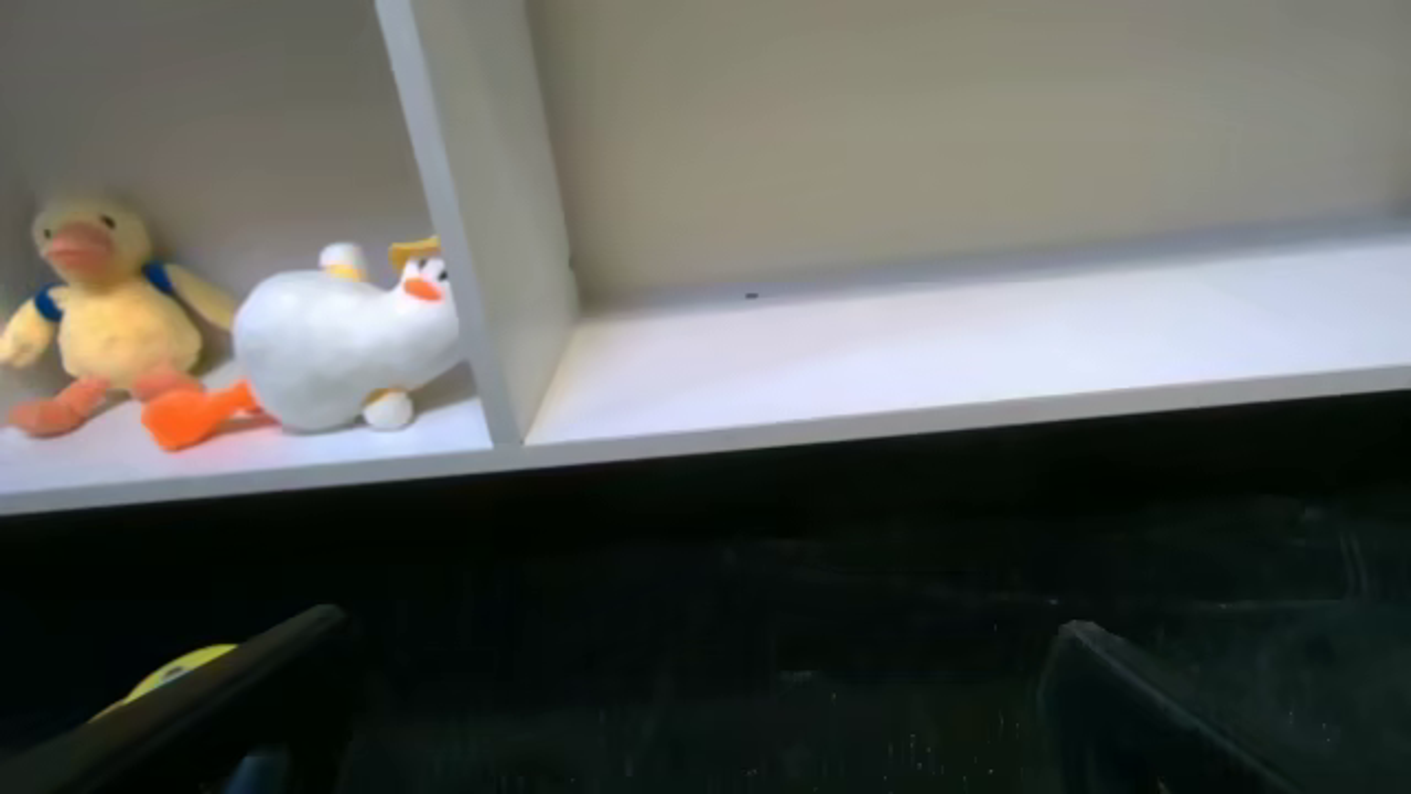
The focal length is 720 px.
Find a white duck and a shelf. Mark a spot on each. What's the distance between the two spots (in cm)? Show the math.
White duck: at (331, 342), depth: about 32.4 cm
Shelf: at (927, 351), depth: about 35.6 cm
Difference across the image: about 27.8 cm
Depth difference = 35.6 - 32.4 = 3.2 cm
Total distance = sqrt(difference across the image^2 + depth difference^2) = sqrt(27.8^2 + 3.2^2) = 28.0 cm
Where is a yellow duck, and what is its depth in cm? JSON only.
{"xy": [91, 309], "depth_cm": 39.3}
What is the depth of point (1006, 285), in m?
0.42
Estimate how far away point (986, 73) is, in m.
0.42
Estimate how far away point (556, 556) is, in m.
0.39
